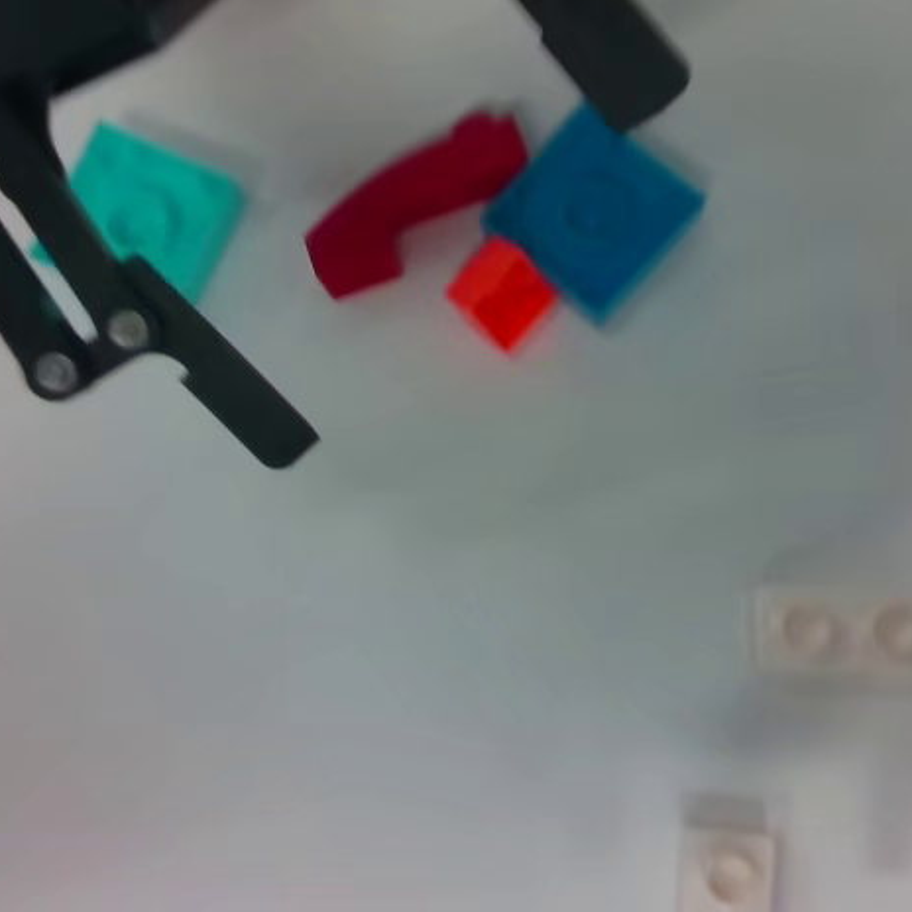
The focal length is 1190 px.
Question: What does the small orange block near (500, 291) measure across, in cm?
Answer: 1.8 centimeters

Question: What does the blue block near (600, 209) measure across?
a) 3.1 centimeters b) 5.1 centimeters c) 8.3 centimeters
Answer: a

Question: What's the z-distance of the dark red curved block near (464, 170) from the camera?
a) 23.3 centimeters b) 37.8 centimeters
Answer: a

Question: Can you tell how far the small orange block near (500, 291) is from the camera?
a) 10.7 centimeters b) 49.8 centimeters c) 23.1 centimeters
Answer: c

